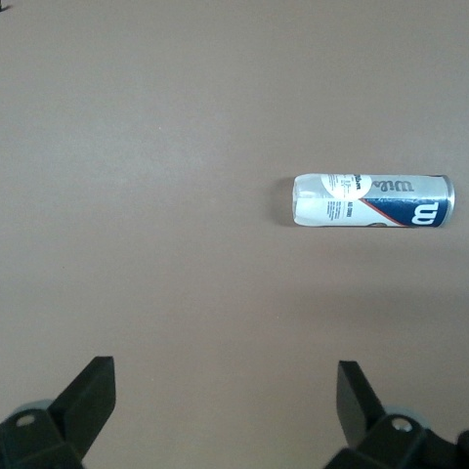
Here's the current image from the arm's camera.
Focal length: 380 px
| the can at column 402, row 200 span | 22 centimeters |
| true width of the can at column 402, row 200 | 7 centimeters |
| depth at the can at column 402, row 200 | 51 centimeters |
